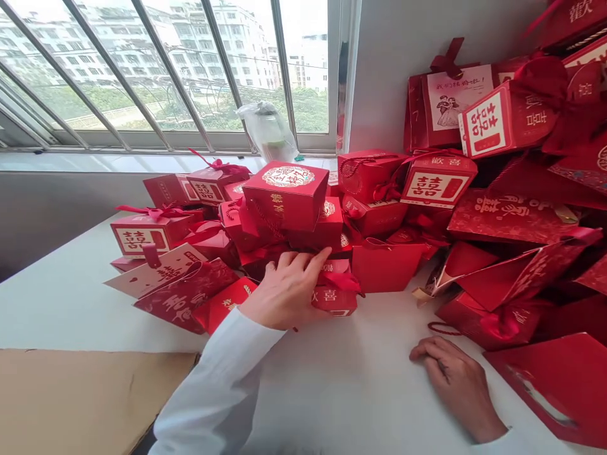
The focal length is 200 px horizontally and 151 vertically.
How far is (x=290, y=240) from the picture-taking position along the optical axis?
37.0 centimetres

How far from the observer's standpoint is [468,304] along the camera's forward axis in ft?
0.855

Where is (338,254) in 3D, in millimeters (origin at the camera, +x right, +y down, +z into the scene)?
(68, 69, 373)

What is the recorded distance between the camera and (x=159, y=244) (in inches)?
16.29

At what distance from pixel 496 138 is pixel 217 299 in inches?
18.43

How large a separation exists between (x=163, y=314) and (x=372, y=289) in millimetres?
303

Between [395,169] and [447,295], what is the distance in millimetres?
326

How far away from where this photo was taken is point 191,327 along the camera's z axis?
0.328 m

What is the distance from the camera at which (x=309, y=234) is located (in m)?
0.348

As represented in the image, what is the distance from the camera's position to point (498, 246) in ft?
1.136

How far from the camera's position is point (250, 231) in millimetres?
277

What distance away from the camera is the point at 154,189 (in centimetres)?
51.5

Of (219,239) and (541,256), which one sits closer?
(541,256)

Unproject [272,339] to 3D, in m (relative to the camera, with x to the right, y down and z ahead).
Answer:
(-0.027, 0.138, 0.192)

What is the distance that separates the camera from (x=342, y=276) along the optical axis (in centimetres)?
25.0

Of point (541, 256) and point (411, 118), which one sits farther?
point (411, 118)

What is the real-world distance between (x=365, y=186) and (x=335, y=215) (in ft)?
0.270

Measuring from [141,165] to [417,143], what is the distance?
84.9 cm

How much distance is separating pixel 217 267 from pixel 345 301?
0.649 feet

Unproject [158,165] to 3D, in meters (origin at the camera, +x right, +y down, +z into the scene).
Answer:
(-0.471, -0.275, 0.748)
